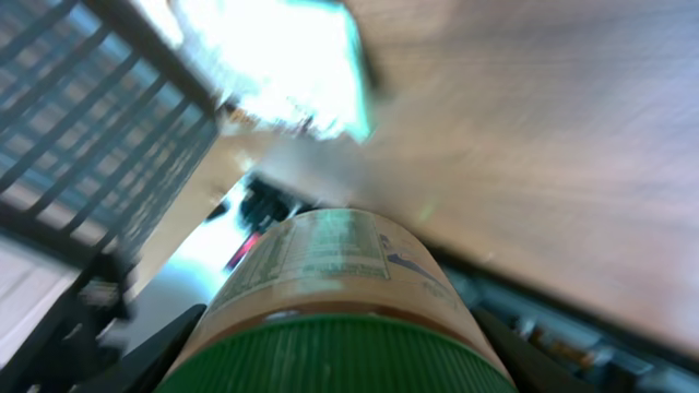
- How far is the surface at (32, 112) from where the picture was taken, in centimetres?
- Estimated at 35.7 centimetres.
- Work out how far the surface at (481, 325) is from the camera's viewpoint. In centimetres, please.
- Roughly 8.4 centimetres.
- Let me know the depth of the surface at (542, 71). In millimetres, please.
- Around 142 millimetres.
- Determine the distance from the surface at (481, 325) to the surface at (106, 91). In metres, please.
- Close to 0.456 metres.
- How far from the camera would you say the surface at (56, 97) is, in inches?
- It's about 14.4 inches away.
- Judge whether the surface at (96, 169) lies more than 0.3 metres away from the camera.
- Yes.
